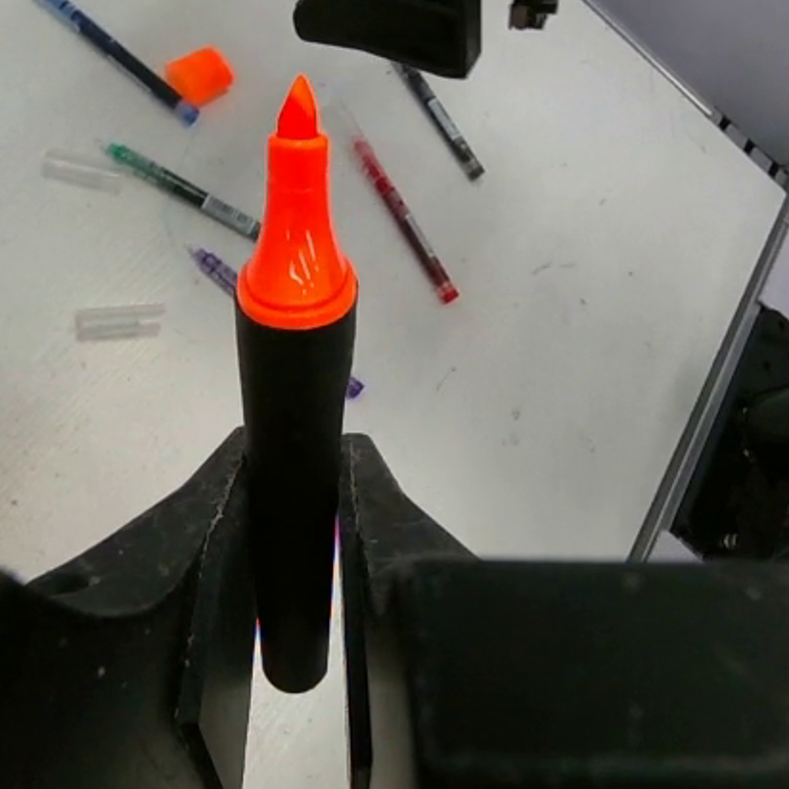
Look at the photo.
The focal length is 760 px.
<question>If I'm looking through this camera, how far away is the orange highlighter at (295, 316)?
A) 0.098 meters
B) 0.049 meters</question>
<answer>A</answer>
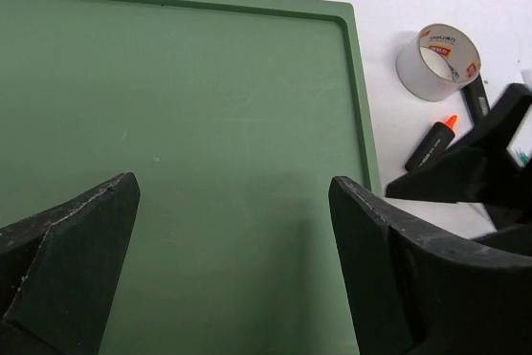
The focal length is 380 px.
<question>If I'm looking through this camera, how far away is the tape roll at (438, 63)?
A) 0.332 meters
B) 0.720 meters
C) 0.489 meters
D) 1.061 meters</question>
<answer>C</answer>
